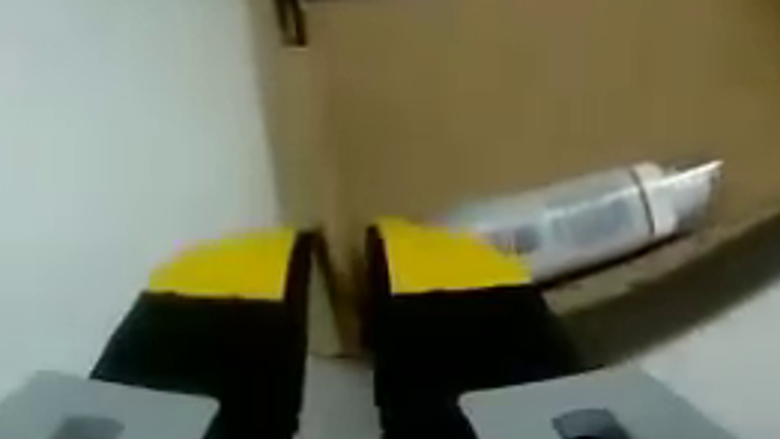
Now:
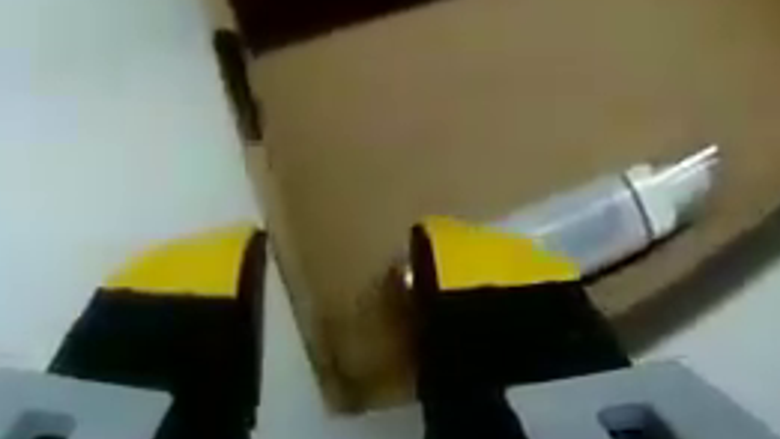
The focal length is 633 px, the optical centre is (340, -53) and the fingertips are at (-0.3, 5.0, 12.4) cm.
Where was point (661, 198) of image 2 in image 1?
[666, 201]
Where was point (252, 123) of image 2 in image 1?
[297, 35]
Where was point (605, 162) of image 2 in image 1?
[618, 156]
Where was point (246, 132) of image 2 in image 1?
[287, 46]
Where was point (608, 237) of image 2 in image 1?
[614, 229]
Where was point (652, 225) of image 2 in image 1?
[655, 225]
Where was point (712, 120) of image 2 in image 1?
[719, 137]
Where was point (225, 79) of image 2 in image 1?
out of view
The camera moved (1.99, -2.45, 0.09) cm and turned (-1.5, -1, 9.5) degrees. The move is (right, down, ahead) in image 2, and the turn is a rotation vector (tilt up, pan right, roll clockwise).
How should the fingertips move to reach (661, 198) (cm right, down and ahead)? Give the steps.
Same point in image 1: (666, 201)
Lens distortion: too large to triangulate
Depth ≈ 17.6 cm
Right of the camera ≈ 10.5 cm
Down from the camera ≈ 8.2 cm
From the fingertips = (right, down, depth) - fingertips = (10.5, 8.2, 17.6) - (-0.3, 5.0, 12.4) = (10.8, 3.2, 5.2) cm
Would the fingertips close on that exact spot? no
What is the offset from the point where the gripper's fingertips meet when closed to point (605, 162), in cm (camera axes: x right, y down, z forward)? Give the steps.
Same point in image 1: (618, 156)
Lens distortion: large, but it mostly cancels out here
Corrected for the turn = (618, 156) rotated by (1.5, 1, -9.5) degrees = (659, 90)
Shift in y = 90 - 162 = -72 px
Pixels from centre = 90 - (-53) = 143 px
Depth = (focal length · move down - pixels from centre · move ahead) / shift = (633 · (-2.45) - 143 · 0.09) / (-72) = (-1550.85 - 12.87) / (-72) = -1563.72 / (-72) = 21.7 cm
Right of the camera ≈ 10.1 cm
Down from the camera ≈ 8.3 cm
From the fingertips = (right, down, depth) - fingertips = (10.1, 8.3, 21.7) - (-0.3, 5.0, 12.4) = (10.4, 3.3, 9.3) cm
Would the fingertips close on that exact spot? no
